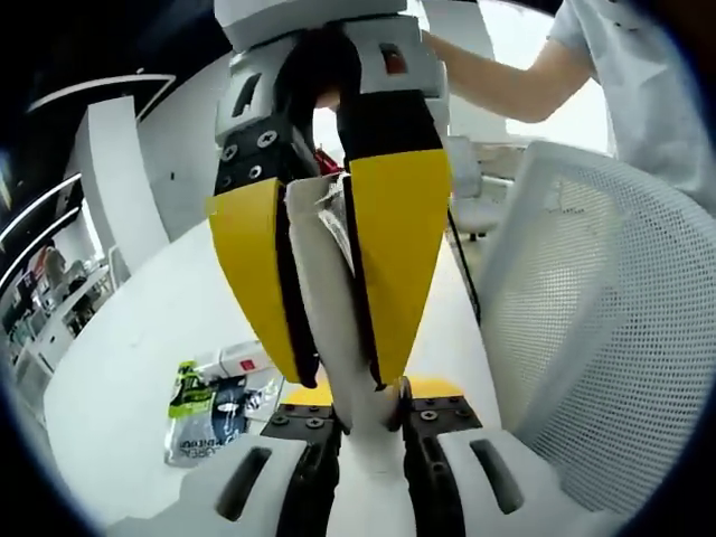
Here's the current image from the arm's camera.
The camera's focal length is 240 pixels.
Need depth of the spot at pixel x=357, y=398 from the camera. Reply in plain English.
The estimated depth of the spot at pixel x=357, y=398 from the camera is 6.6 cm.
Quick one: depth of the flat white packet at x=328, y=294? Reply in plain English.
The depth of the flat white packet at x=328, y=294 is 4.9 cm.
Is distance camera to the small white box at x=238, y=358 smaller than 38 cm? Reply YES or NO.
YES
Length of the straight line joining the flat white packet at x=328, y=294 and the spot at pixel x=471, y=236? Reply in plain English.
The distance separating the flat white packet at x=328, y=294 and the spot at pixel x=471, y=236 is roughly 172.0 cm.
